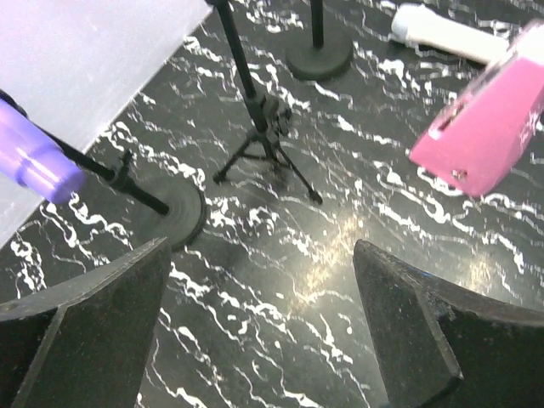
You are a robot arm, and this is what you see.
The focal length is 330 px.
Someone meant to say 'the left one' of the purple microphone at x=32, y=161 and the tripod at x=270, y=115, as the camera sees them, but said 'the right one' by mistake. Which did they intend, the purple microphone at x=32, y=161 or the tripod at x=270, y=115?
the purple microphone

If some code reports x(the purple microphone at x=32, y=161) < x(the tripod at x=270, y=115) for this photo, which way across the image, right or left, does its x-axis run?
right

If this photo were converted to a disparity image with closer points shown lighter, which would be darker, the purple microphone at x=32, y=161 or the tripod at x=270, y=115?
the tripod

